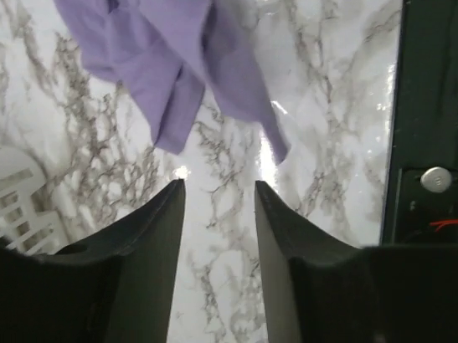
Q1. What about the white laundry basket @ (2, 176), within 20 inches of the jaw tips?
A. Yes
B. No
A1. A

